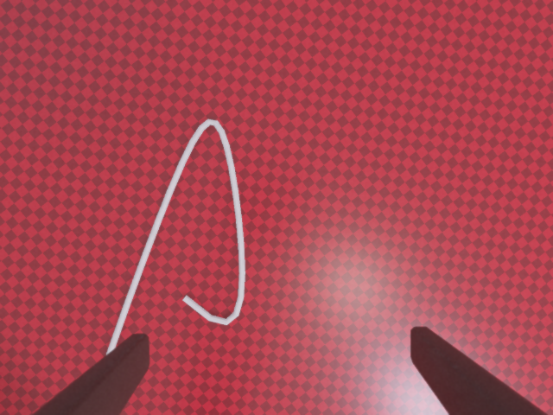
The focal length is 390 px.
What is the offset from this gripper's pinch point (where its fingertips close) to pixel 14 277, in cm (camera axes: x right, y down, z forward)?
(-23.8, 1.9, 22.8)

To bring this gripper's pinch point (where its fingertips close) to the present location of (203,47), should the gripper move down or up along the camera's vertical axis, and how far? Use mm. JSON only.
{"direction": "up", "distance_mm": 188}

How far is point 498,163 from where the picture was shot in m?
0.36

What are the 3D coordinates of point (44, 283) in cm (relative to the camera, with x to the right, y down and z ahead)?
(-21.0, 6.9, 35.2)

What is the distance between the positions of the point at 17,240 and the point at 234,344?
21.7cm

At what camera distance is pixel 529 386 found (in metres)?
0.37

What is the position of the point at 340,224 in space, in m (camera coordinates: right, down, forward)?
(0.059, 0.016, 0.359)

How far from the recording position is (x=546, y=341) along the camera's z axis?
14.56 inches

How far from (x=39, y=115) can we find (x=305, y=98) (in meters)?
0.24

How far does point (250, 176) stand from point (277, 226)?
0.05m

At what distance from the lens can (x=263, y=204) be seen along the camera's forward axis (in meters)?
0.36

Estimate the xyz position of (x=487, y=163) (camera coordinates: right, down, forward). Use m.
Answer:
(0.196, -0.040, 0.361)

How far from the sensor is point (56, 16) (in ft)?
1.12

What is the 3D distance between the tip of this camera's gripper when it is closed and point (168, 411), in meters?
0.30

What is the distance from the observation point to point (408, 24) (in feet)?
1.16

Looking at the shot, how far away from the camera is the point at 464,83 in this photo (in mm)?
357

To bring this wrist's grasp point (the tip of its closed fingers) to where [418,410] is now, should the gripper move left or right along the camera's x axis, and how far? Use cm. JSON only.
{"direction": "right", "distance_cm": 13.4}

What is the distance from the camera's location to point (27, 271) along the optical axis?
352 mm

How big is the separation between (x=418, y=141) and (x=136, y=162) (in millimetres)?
257

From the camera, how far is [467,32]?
1.164 feet

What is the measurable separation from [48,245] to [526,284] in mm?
444

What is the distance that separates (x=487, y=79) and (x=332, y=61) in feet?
0.47
